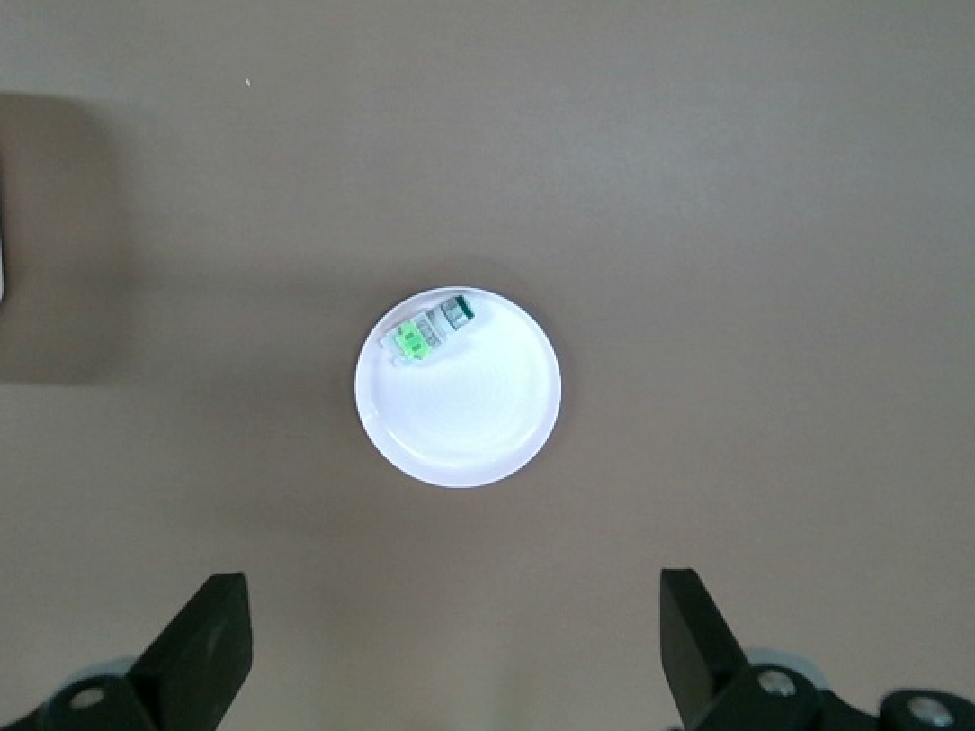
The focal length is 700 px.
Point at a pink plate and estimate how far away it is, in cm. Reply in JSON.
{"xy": [488, 427], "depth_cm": 64.3}
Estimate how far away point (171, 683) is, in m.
0.115
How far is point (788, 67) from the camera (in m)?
0.591
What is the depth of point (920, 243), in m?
0.615
